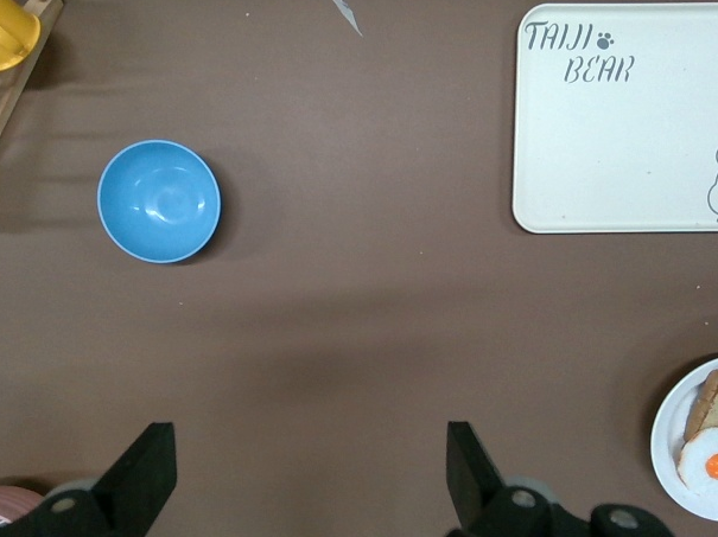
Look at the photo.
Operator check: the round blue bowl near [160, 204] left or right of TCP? The answer is left.
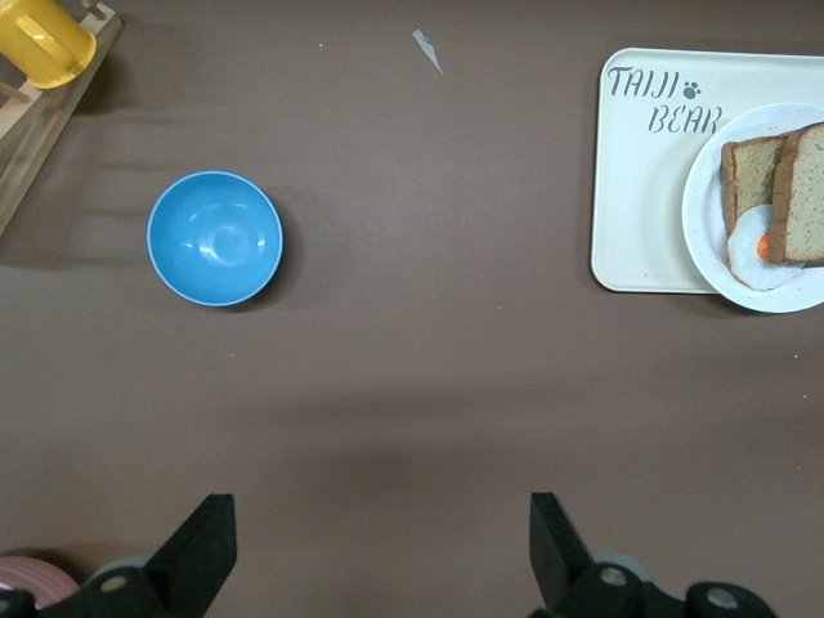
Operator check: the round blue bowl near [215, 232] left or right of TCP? The answer is left.
